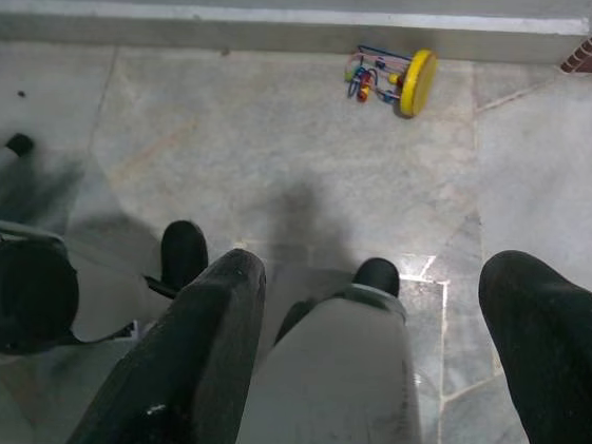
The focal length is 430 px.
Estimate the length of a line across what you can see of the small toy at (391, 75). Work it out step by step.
Physical span: about 13.0 cm
Edge pixels: (348, 63), (430, 86)
Span in pixels = sqrt((430 - 348)^2 + (86 - 63)^2) = 85 px
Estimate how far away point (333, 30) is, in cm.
58.9
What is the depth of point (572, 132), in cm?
62.5
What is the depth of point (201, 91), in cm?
67.7
